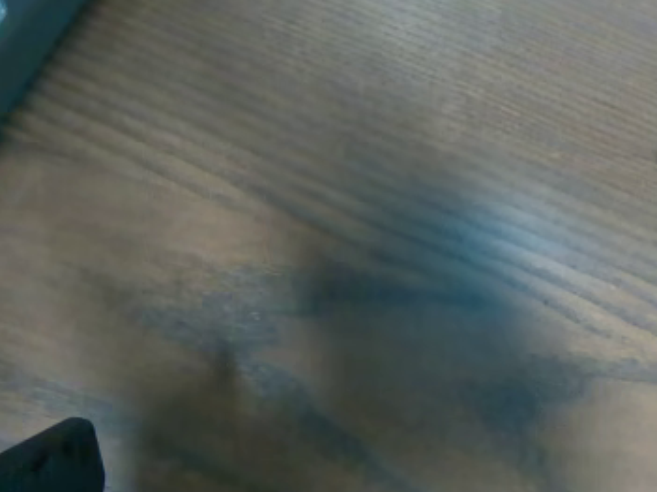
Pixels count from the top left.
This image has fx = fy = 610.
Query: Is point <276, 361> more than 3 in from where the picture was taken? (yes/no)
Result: Yes
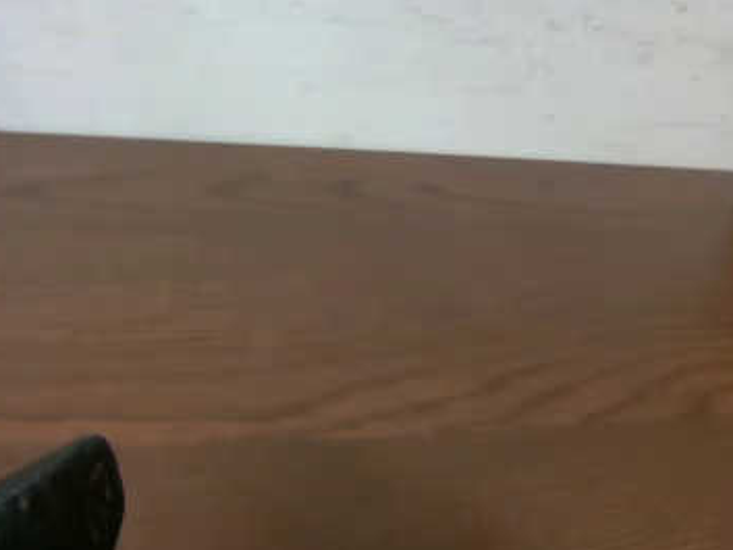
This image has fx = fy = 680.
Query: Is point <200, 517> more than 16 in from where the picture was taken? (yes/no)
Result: No
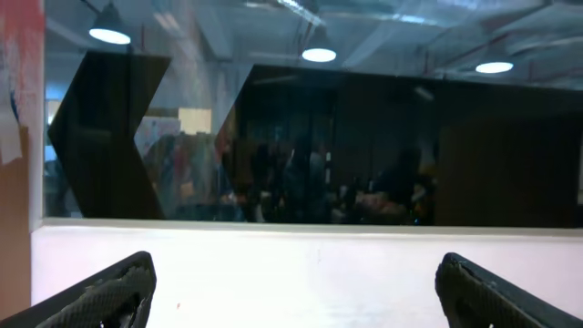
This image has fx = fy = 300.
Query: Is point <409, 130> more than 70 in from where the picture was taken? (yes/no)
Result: No
